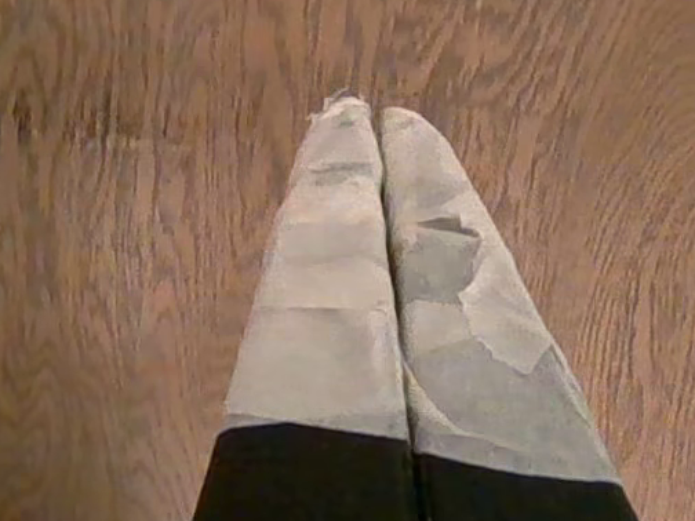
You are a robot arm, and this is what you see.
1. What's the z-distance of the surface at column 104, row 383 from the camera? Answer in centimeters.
57.6 cm.
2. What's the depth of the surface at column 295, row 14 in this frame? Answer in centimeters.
55.5 cm.
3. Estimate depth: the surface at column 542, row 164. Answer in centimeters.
58.0 cm.
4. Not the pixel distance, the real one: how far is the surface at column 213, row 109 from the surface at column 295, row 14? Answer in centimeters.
8.0 cm.
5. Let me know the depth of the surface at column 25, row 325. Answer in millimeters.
567 mm.
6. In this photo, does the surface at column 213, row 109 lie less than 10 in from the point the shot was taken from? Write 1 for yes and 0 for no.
0
